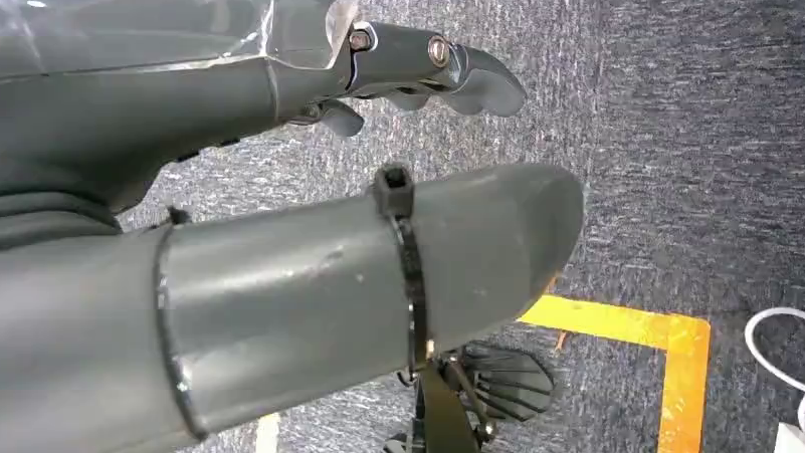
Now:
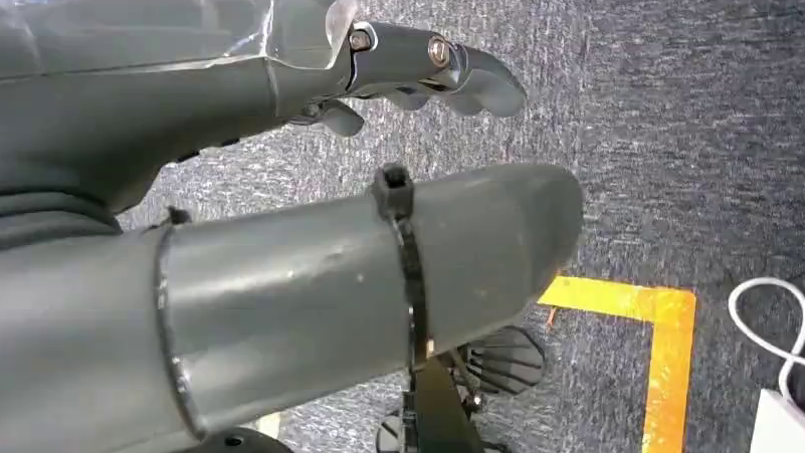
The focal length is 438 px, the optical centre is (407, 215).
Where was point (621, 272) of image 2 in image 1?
[633, 298]
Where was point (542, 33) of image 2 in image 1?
[555, 55]
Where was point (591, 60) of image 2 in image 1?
[604, 83]
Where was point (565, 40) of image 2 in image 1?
[578, 63]
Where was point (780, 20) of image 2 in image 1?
[795, 48]
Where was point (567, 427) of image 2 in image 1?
out of view
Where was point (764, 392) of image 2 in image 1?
[782, 426]
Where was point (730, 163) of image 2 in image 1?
[745, 189]
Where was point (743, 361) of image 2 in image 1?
[759, 393]
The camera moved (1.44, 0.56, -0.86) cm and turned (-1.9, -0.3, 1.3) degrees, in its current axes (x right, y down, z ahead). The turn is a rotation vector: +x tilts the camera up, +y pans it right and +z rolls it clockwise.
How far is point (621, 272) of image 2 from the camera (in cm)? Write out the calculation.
Match in image 1: (633, 298)
Lens distortion: small
Without the rotation = (633, 298) rotated by (1.9, 0.3, -1.3) degrees = (636, 278)
Shift in x = 636 − 621 = 15 px
Pixels from centre = 636 − 407 = 229 px
Depth = (focal length × move right − pixels from centre × move ahead) ÷ shift = (438 × 1.44 − 229 × (-0.86)) ÷ 15 = (630.72 − (-196.94)) ÷ 15 = 827.66 ÷ 15 = 55.2 cm
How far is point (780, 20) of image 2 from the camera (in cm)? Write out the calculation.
Match in image 1: (795, 48)
Lens distortion: small
Without the rotation = (795, 48) rotated by (1.9, 0.3, -1.3) degrees = (800, 21)
Shift in x = 800 − 780 = 20 px
Pixels from centre = 800 − 407 = 393 px
Depth = (focal length × move right − pixels from centre × move ahead) ÷ shift = (438 × 1.44 − 393 × (-0.86)) ÷ 20 = (630.72 − (-337.98)) ÷ 20 = 968.7 ÷ 20 = 48.4 cm
